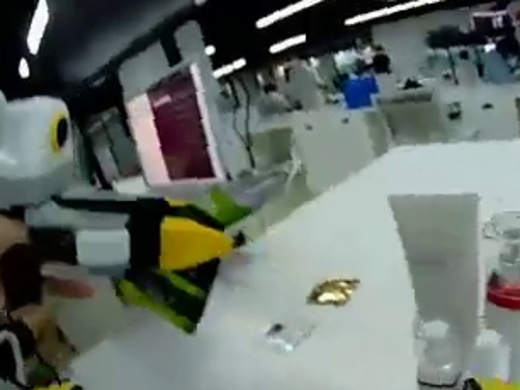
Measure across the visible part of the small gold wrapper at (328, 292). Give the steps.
True size ≈ 6.3 cm
Endpoints: (311, 292), (354, 292)
Size in pixels = 354 - 311 = 43 px
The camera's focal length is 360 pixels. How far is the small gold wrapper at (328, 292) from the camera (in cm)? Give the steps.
Depth = focal length · true size / size in pixels = 360 · 6.3 / 43 = 52.7 cm
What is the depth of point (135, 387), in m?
0.423
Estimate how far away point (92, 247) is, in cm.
18.9
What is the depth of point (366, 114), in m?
2.520
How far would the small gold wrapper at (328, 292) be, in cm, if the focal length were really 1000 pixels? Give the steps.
Depth = focal length · true size / size in pixels = 1000 · 6.3 / 43 = 146.5 cm
